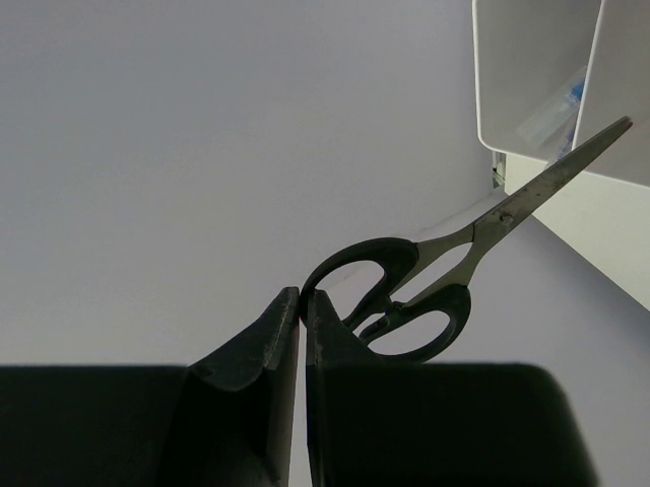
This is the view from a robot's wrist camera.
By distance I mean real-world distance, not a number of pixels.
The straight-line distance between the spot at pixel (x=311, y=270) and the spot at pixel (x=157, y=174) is 239 mm.
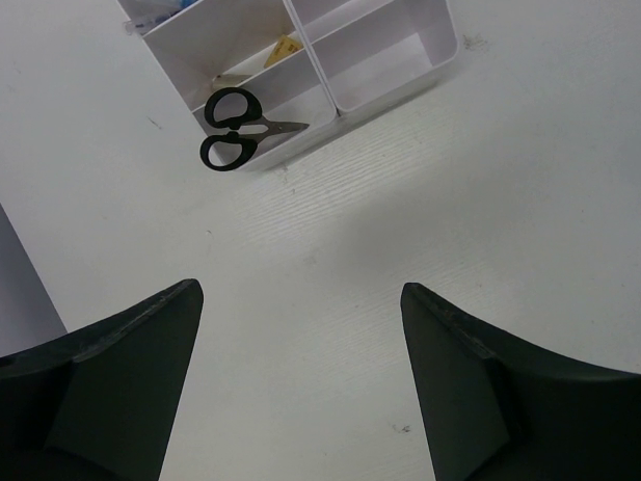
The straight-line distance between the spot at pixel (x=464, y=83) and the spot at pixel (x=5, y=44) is 442 mm.
